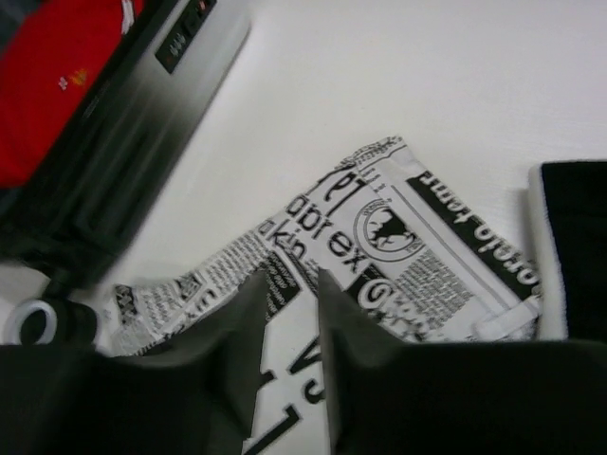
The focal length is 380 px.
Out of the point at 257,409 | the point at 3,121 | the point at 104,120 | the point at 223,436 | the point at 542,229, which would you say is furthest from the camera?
the point at 3,121

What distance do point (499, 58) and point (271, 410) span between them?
0.333 m

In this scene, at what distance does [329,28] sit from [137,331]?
353 mm

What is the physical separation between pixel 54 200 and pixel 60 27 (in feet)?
1.002

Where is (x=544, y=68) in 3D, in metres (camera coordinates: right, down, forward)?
(0.194, -0.131, 0.300)

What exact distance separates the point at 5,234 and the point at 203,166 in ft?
0.575

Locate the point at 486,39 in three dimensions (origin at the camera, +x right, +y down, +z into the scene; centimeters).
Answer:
(16.0, -16.9, 32.9)

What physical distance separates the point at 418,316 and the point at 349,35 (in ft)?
0.979

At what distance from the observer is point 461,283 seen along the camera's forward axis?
232 mm

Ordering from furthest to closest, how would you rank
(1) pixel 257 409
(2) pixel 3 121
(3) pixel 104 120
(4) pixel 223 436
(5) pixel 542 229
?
(2) pixel 3 121
(3) pixel 104 120
(5) pixel 542 229
(1) pixel 257 409
(4) pixel 223 436

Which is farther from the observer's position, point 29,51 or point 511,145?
point 29,51

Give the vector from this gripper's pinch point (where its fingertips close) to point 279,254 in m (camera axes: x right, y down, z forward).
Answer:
(-0.015, -0.001, 0.139)

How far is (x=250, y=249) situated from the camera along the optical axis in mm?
304

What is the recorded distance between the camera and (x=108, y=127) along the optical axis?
1.028 ft

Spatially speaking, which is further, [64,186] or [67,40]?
[67,40]

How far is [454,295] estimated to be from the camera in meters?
0.230

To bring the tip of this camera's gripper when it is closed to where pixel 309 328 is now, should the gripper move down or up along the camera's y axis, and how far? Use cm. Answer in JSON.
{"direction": "down", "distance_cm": 4.8}

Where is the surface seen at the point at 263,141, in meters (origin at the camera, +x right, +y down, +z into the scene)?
(-0.042, -0.087, 0.370)

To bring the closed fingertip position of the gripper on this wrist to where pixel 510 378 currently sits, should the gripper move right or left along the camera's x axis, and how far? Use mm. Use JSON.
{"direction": "right", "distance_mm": 24}

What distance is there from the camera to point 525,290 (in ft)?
0.733

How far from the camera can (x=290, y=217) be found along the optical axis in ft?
0.979

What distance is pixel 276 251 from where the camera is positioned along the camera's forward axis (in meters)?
0.290

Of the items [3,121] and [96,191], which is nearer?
[96,191]

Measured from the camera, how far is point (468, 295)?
22.8 centimetres

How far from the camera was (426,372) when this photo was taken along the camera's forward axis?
0.105ft

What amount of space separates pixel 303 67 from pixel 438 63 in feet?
0.445

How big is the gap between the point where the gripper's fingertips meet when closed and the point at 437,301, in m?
0.122
